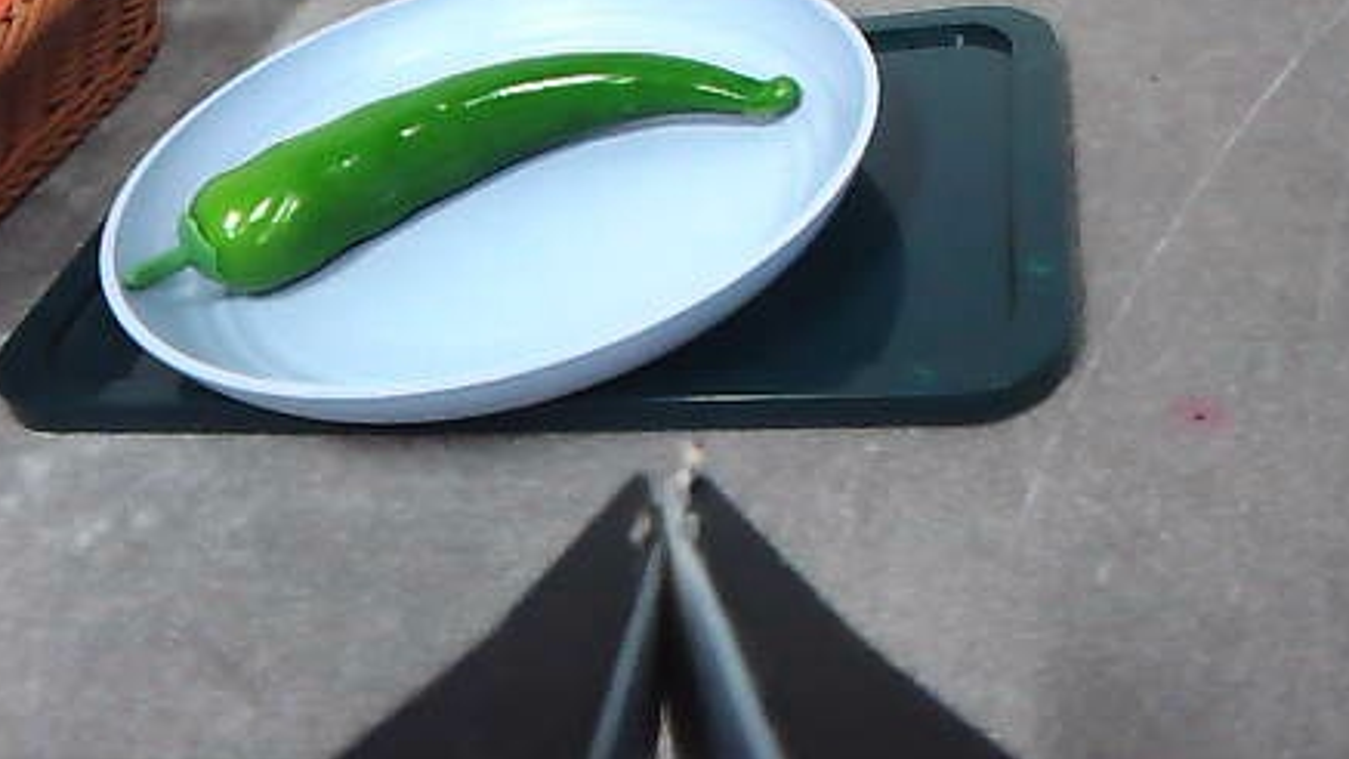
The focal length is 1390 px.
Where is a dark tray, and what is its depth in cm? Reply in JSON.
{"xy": [927, 306], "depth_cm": 31.1}
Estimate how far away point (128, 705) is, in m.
0.269
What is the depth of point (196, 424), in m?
0.332
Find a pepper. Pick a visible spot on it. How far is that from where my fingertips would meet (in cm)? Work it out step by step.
Where the fingertips would meet: pixel (677, 576), depth ~ 12.3 cm
Pepper: pixel (276, 217), depth ~ 34.2 cm
Forward = object depth - fingertip depth = 34.2 - 12.3 = 21.9 cm
Right of the fingertips ~ -9.7 cm
Down from the fingertips ~ -3.6 cm
Straight-line distance = sqrt(forward**2 + right**2 + down**2) = sqrt(21.9**2 + (-9.7)**2 + (-3.6)**2) = 24.2 cm
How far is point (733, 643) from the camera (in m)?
0.095
